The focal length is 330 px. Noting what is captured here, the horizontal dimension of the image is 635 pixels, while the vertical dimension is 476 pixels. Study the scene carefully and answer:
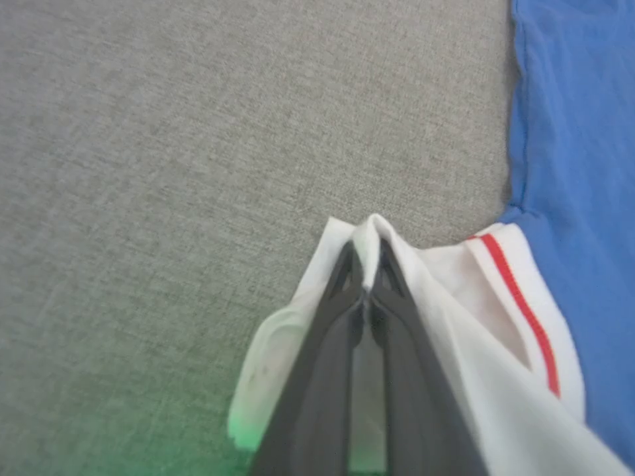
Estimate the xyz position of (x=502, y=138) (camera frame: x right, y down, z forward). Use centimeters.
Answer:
(7.5, -4.1, 12.1)

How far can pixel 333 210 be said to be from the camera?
0.102 metres

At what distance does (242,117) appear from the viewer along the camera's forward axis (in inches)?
4.31

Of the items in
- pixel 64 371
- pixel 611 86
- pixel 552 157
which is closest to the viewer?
pixel 64 371

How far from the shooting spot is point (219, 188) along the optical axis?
0.329ft

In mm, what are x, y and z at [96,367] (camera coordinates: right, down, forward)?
(-53, 32, 84)

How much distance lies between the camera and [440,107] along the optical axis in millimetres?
122

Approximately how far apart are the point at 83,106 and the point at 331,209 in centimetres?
8.4

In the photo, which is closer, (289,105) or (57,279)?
(57,279)

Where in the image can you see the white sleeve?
(462, 330)

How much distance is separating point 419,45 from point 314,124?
2.68 inches

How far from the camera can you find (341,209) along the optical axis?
10.3cm

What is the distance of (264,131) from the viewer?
0.109 meters

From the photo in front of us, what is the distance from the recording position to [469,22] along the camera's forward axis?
14.6 centimetres

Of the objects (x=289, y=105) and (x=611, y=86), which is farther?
(x=611, y=86)

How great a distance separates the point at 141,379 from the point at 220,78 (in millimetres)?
96

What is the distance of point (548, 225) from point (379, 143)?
0.068m

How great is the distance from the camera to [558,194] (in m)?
0.107
